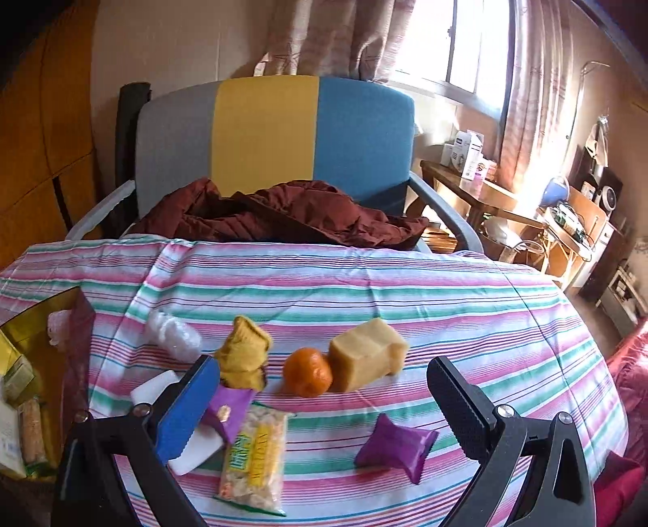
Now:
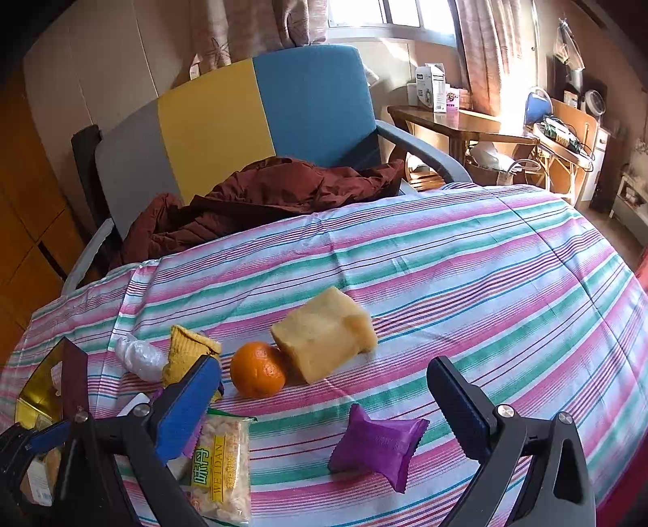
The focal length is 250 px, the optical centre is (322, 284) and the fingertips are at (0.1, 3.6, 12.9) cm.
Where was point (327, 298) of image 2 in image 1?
[376, 326]
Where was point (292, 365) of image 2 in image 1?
[338, 374]
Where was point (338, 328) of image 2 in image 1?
[384, 351]
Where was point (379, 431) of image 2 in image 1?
[403, 433]
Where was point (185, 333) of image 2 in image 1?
[251, 325]
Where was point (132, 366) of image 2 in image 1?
[165, 341]
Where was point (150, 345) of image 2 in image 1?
[187, 325]
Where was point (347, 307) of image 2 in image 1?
[393, 336]
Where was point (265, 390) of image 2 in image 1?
[316, 390]
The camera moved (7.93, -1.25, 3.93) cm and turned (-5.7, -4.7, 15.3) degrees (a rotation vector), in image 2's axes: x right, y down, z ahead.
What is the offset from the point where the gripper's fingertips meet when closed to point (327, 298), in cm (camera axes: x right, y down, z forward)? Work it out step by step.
In image 1: (376, 326)
Lens distortion: small
Without the rotation = (376, 326) rotated by (5.7, 4.7, -15.3) degrees = (403, 283)
Disparity in x = 403 − 327 = 76 px
Pixels from centre = 403 − 322 = 81 px
Depth = (focal length × move right − pixels from centre × move ahead) ÷ disparity = (250 × 7.93 − 81 × 3.93) ÷ 76 = (1982.5 − 318.33) ÷ 76 = 1664.17 ÷ 76 = 21.9 cm
Right of the camera = (x − centre x) × depth ÷ focal length = (327 − 322) × 21.9 ÷ 250 = 0.4 cm
Down from the camera = (y − centre y) × depth ÷ focal length = (298 − 284) × 21.9 ÷ 250 = 1.2 cm
Offset = (right, down, depth) − fingertips = (0.4, 1.2, 21.9) − (0.1, 3.6, 12.9) = (0.3, -2.4, 9.0) cm
Between the fingers? no
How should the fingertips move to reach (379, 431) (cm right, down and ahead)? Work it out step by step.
In image 1: (403, 433)
Lens distortion: too large to triangulate
Depth by eye ≈ 14.6 cm
Right of the camera ≈ 3.9 cm
Down from the camera ≈ 10.0 cm
Offset = (right, down, depth) − fingertips = (3.9, 10.0, 14.6) − (0.1, 3.6, 12.9) = (3.8, 6.4, 1.7) cm
Between the fingers? no
